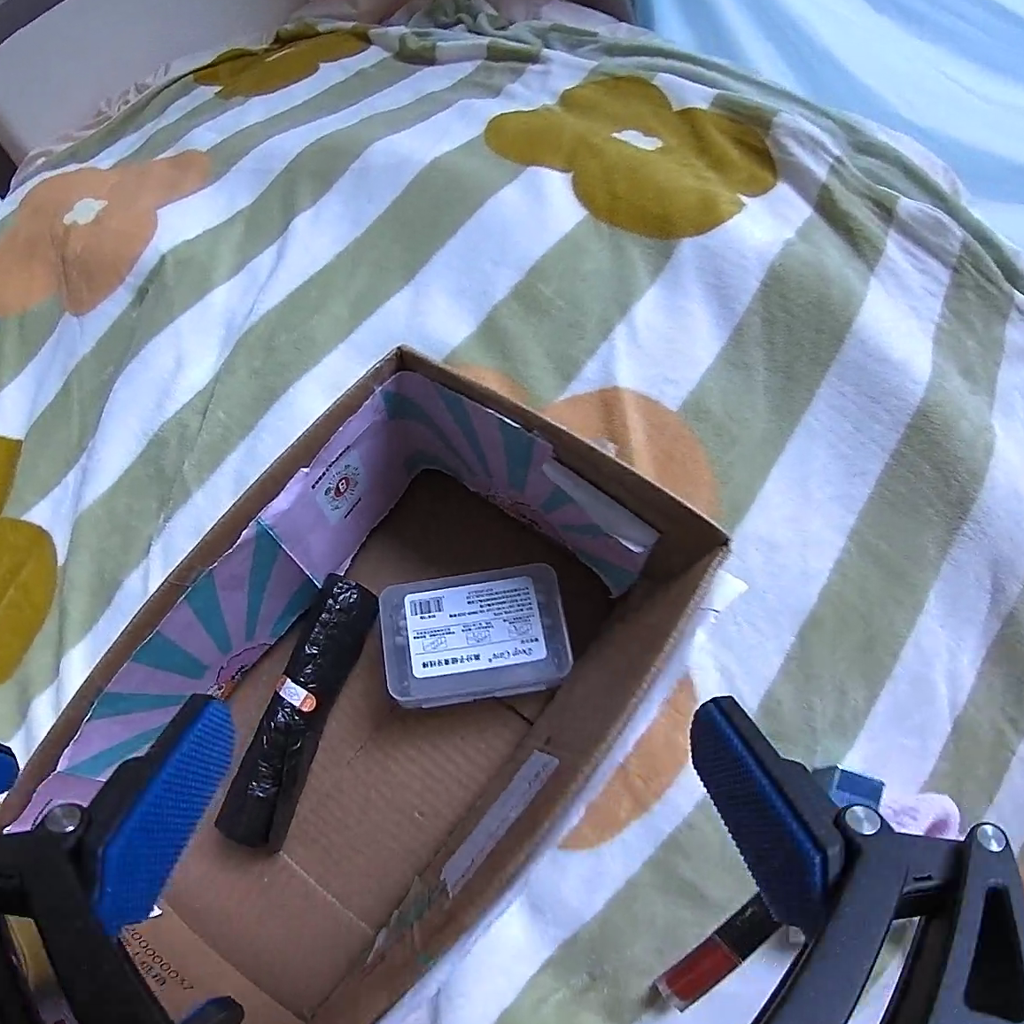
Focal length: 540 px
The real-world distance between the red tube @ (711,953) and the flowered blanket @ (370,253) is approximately 50.0 centimeters.
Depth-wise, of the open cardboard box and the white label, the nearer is the open cardboard box.
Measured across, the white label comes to 4.0 centimeters.
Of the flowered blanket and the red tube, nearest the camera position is the red tube.
